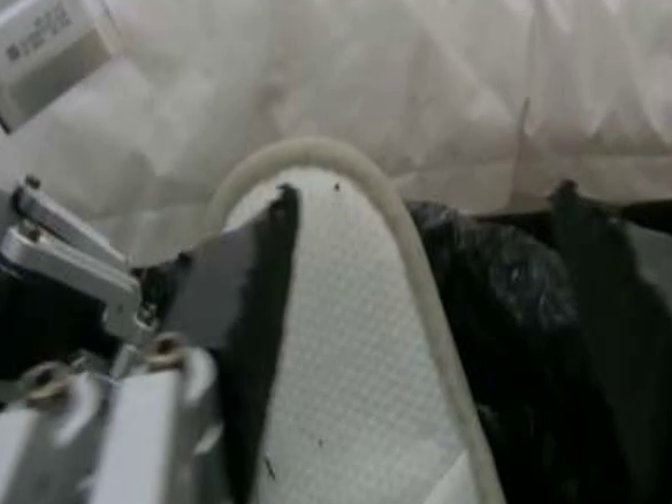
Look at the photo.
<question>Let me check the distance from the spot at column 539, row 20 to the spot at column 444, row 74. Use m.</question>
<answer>0.094 m</answer>
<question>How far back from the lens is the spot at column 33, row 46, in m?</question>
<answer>0.287 m</answer>
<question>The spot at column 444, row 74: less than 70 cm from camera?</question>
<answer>Yes</answer>
